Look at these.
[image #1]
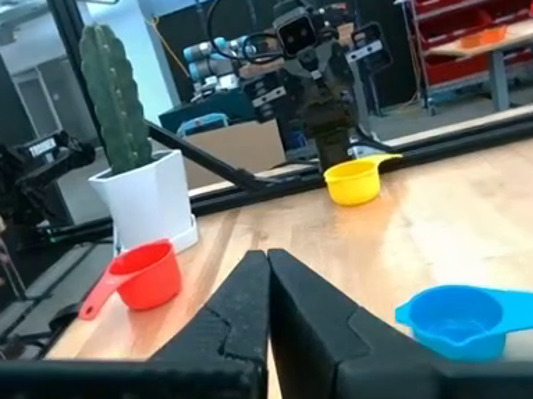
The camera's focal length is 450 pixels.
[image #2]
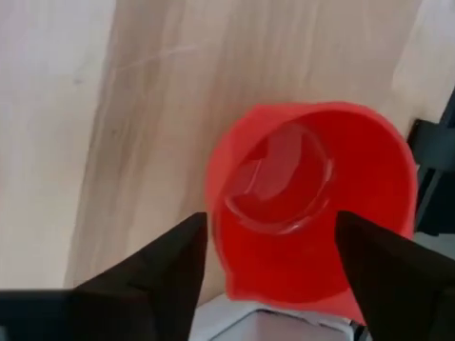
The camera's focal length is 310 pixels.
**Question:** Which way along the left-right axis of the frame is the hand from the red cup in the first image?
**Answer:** right

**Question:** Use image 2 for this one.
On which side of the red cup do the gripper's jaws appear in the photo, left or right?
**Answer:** left

